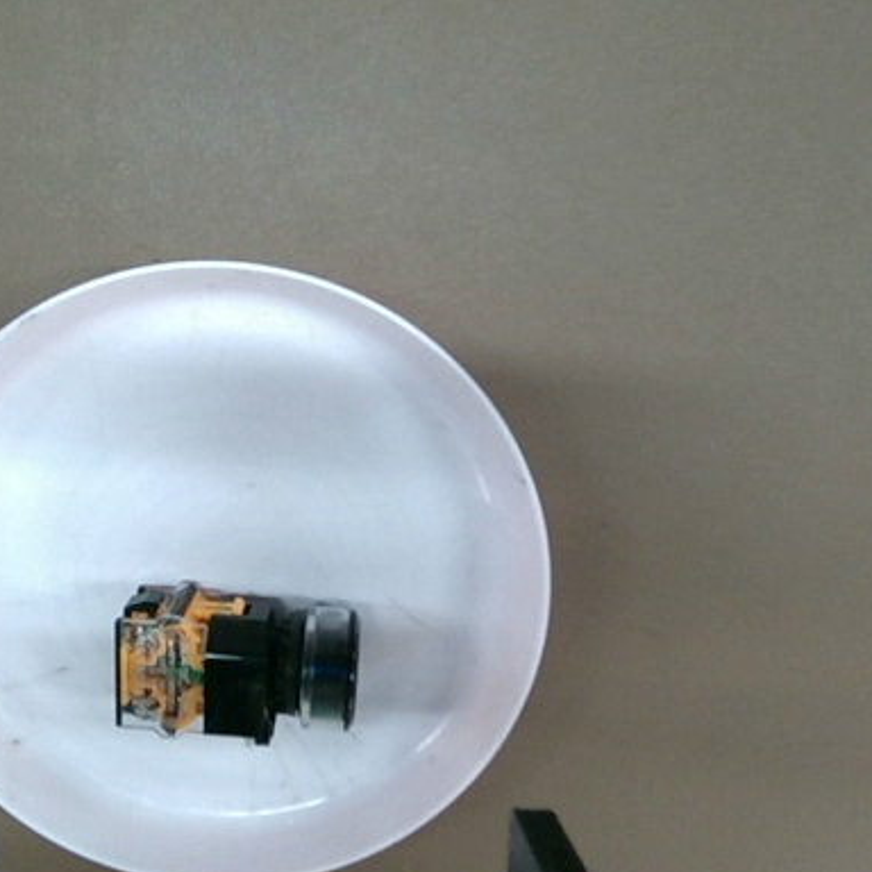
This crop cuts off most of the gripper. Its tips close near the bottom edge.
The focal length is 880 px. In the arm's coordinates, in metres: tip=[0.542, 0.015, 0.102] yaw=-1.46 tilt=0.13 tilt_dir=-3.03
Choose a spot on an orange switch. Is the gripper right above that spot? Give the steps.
Orange switch: pixel (235, 661)
Going straight down, the gripper lands at: (273, 659)
Offset right in the image ≈ -0.011 m
Offset up in the image ≈ 0.000 m
Image right, in the arm's axes = (cos(yaw), sin(yaw)) = (cos(-1.46), sin(-1.46)) = (0.111, -0.994)
Image up, in the arm's axes = (-sin(yaw), cos(yaw)) = (0.994, 0.111)
Move = offset right · image right + offset up · image up = -0.011 · (0.111, -0.994) + 0.000 · (0.994, 0.111) = (-0.001, 0.011) m
New position = tip + move = (0.542, 0.015) + (-0.001, 0.011) = (0.541, 0.026) m
Distance to move = √((-0.001)² + 0.011²) = 0.011 m
Lined up (within 0.02 m)? 0.011 < 0.02, so yes
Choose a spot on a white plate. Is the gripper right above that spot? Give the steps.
White plate: pixel (223, 371)
Going straight down, the gripper lands at: (273, 659)
Offset right in the image ≈ -0.013 m
Offset up in the image ≈ 0.076 m
Image right, in the arm's axes = (cos(yaw), sin(yaw)) = (cos(-1.46), sin(-1.46)) = (0.111, -0.994)
Image up, in the arm's axes = (-sin(yaw), cos(yaw)) = (0.994, 0.111)
Move = offset right · image right + offset up · image up = -0.013 · (0.111, -0.994) + 0.076 · (0.994, 0.111) = (0.074, 0.021) m
New position = tip + move = (0.542, 0.015) + (0.074, 0.021) = (0.616, 0.036) m
Distance to move = √(0.074² + 0.021²) = 0.077 m
Lined up (within 0.02 m)? 0.077 ≥ 0.02, so no
